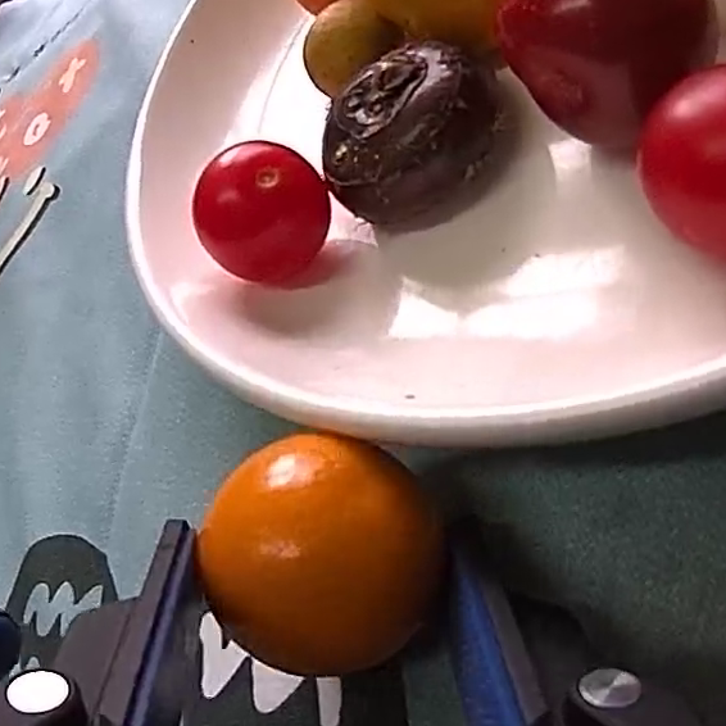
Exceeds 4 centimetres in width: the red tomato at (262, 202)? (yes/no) No
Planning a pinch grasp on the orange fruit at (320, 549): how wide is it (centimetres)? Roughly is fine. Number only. 4
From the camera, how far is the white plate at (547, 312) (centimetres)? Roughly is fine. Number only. 14
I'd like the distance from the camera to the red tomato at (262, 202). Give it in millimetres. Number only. 160
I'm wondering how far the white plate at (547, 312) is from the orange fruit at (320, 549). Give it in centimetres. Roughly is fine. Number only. 6
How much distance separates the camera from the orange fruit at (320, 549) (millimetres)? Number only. 107
